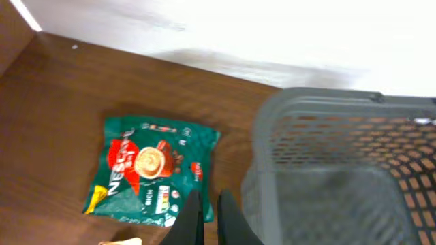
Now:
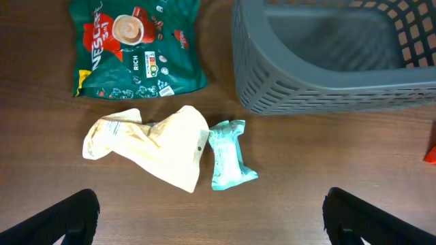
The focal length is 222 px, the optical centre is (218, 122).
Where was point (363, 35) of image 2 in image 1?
[370, 187]
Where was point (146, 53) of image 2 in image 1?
[160, 188]
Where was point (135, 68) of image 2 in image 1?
[148, 203]
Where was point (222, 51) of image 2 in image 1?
[233, 181]
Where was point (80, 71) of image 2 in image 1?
[96, 187]
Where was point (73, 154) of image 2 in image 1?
out of view
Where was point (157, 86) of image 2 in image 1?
[164, 218]
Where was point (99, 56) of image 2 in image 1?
[117, 181]
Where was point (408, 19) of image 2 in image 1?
[412, 184]
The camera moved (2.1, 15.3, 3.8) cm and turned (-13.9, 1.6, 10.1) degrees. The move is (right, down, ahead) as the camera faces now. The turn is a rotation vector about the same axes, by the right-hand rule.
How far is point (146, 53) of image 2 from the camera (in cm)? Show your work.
Same point in image 1: (160, 188)
Lens distortion: small
Corrected for the turn = (160, 188) rotated by (13.9, -1.6, -10.1) degrees = (164, 142)
Parallax in y = 142 − 53 = 89 px
Pixels from centre = 142 − 122 = 20 px
Depth = (focal length × move down − pixels from centre × move ahead) / parallax = (222 × 15.3 − 20 × 3.8) / 89 = (3396.6 − 76) / 89 = 3320.6 / 89 = 37.3 cm
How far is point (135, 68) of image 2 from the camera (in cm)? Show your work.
Same point in image 1: (148, 203)
Lens distortion: small
Corrected for the turn = (148, 203) rotated by (13.9, -1.6, -10.1) degrees = (156, 157)
Parallax in y = 157 − 68 = 89 px
Pixels from centre = 157 − 122 = 35 px
Depth = (focal length × move down − pixels from centre × move ahead) / parallax = (222 × 15.3 − 35 × 3.8) / 89 = (3396.6 − 133) / 89 = 3263.6 / 89 = 36.7 cm
